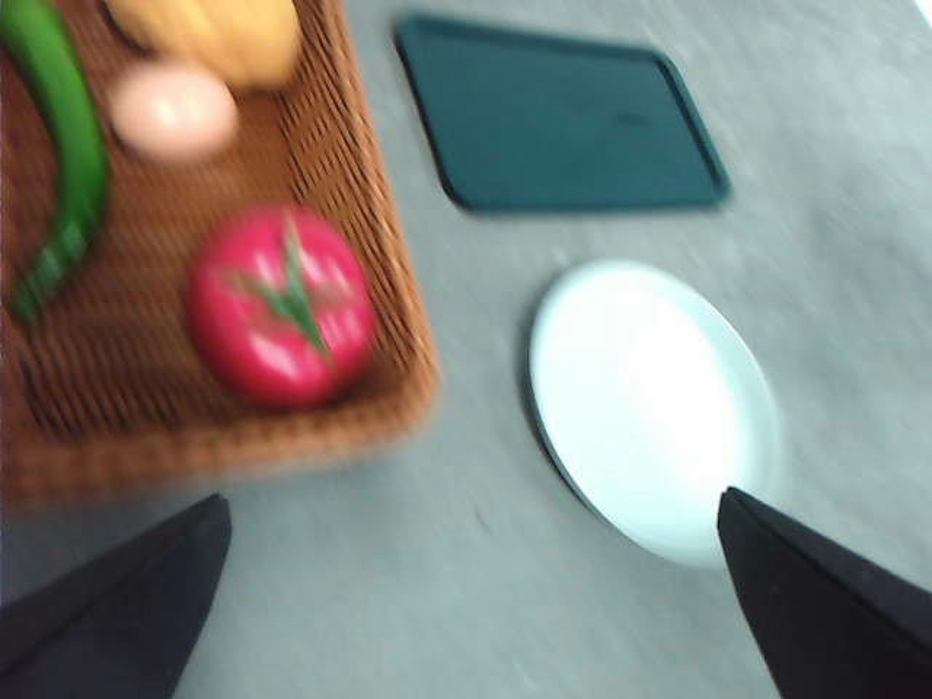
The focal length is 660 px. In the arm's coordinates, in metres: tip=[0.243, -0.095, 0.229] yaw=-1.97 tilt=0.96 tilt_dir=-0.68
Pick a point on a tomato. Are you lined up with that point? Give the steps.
Tomato: pixel (278, 302)
Where the gripper would land, going straight down: (305, 654)
Gap right in the image ≈ -0.040 m
Gap up in the image ≈ 0.122 m
Image right, in the arm's axes = (cos(yaw), sin(yaw)) = (cos(-1.97), sin(-1.97)) = (-0.389, -0.921)
Image up, in the arm's axes = (-sin(yaw), cos(yaw)) = (0.921, -0.389)
Move = gap right · image right + gap up · image up = -0.040 · (-0.389, -0.921) + 0.122 · (0.921, -0.389) = (0.128, -0.011) m
Target = tip + move = (0.243, -0.095) + (0.128, -0.011) = (0.371, -0.106) m
Length of the move = √(0.128² + (-0.011)²) = 0.128 m
Lined up (within 0.02 m)? 0.128 ≥ 0.02, so no
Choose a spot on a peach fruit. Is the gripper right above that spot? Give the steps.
Peach fruit: pixel (174, 109)
Where the gripper would land, going straight down: (305, 654)
Gap right in the image ≈ -0.103 m
Gap up in the image ≈ 0.229 m
Image right, in the arm's axes = (cos(yaw), sin(yaw)) = (cos(-1.97), sin(-1.97)) = (-0.389, -0.921)
Image up, in the arm's axes = (-sin(yaw), cos(yaw)) = (0.921, -0.389)
Move = gap right · image right + gap up · image up = -0.103 · (-0.389, -0.921) + 0.229 · (0.921, -0.389) = (0.251, 0.006) m
Target = tip + move = (0.243, -0.095) + (0.251, 0.006) = (0.494, -0.089) m
Length of the move = √(0.251² + 0.006²) = 0.251 m
Lined up (within 0.02 m)? 0.251 ≥ 0.02, so no
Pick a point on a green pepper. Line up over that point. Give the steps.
Green pepper: pixel (66, 162)
Where the gripper would land, going straight down: (305, 654)
Gap right in the image ≈ -0.140 m
Gap up in the image ≈ 0.191 m
Image right, in the arm's axes = (cos(yaw), sin(yaw)) = (cos(-1.97), sin(-1.97)) = (-0.389, -0.921)
Image up, in the arm's axes = (-sin(yaw), cos(yaw)) = (0.921, -0.389)
Move = gap right · image right + gap up · image up = -0.140 · (-0.389, -0.921) + 0.191 · (0.921, -0.389) = (0.230, 0.055) m
Target = tip + move = (0.243, -0.095) + (0.230, 0.055) = (0.473, -0.040) m
Length of the move = √(0.230² + 0.055²) = 0.236 m
Lined up to begin with (within 0.02 m)? 0.236 ≥ 0.02, so no
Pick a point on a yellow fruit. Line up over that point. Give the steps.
Yellow fruit: pixel (211, 34)
Where the gripper would land, going straight down: (305, 654)
Gap right in the image ≈ -0.094 m
Gap up in the image ≈ 0.271 m
Image right, in the arm's axes = (cos(yaw), sin(yaw)) = (cos(-1.97), sin(-1.97)) = (-0.389, -0.921)
Image up, in the arm's axes = (-sin(yaw), cos(yaw)) = (0.921, -0.389)
Move = gap right · image right + gap up · image up = -0.094 · (-0.389, -0.921) + 0.271 · (0.921, -0.389) = (0.286, -0.019) m
Target = tip + move = (0.243, -0.095) + (0.286, -0.019) = (0.529, -0.114) m
Length of the move = √(0.286² + (-0.019)²) = 0.287 m
Lined up to begin with (within 0.02 m)? 0.287 ≥ 0.02, so no
